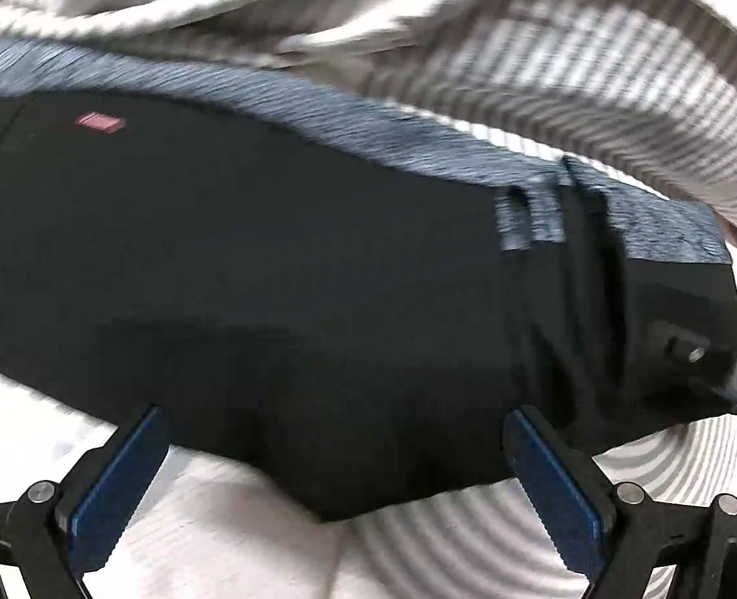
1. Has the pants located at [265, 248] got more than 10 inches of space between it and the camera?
no
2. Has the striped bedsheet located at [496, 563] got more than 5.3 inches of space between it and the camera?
yes
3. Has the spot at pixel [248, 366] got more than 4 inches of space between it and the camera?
yes
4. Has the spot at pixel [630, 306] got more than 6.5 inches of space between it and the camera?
yes
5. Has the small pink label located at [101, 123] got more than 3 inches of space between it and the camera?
yes
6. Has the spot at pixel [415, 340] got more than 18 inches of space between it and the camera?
no
